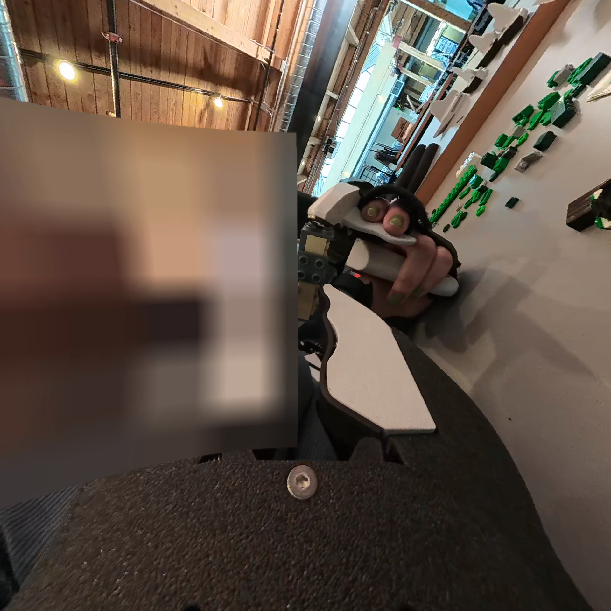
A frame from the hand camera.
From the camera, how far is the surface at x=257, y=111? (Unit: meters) approximately 4.08 metres
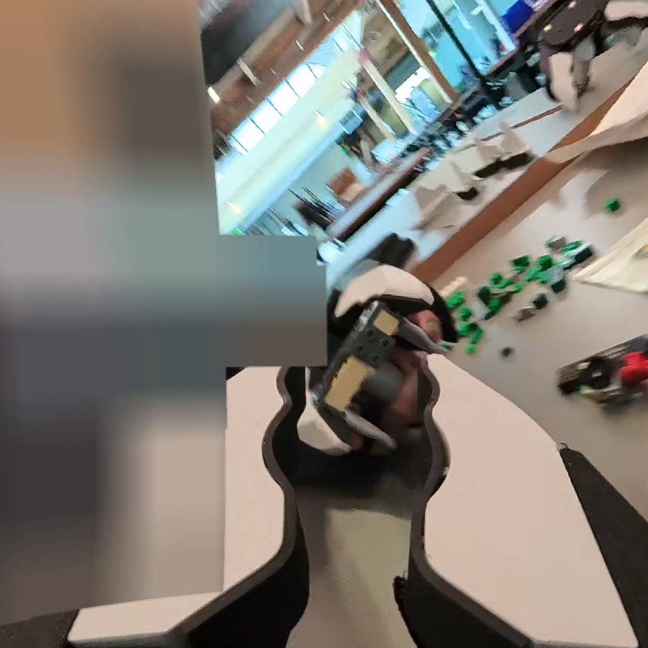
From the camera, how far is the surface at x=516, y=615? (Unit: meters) approximately 0.06 metres
